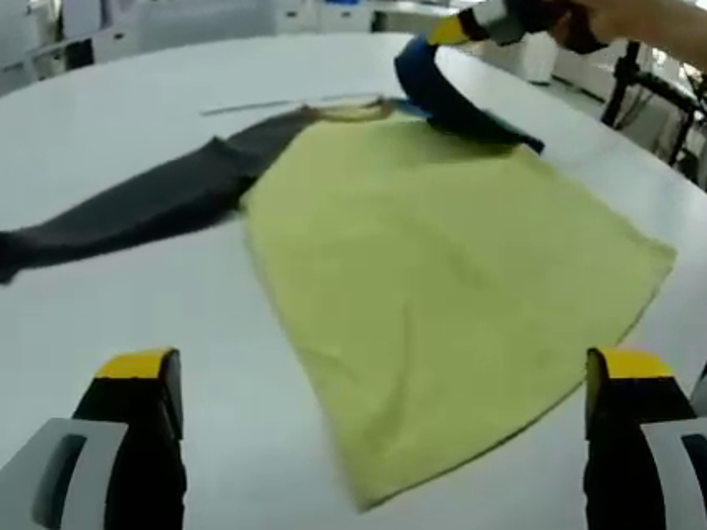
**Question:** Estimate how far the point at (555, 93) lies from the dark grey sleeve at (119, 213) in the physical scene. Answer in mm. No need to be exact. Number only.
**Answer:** 4575

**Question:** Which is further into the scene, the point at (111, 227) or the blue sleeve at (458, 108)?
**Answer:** blue sleeve at (458, 108)

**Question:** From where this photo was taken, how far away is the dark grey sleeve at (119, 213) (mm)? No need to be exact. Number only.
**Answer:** 260

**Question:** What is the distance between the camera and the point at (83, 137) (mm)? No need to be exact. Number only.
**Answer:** 369

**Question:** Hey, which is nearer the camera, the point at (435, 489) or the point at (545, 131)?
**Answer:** point at (435, 489)

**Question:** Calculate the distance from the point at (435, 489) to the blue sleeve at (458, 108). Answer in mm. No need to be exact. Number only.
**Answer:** 382

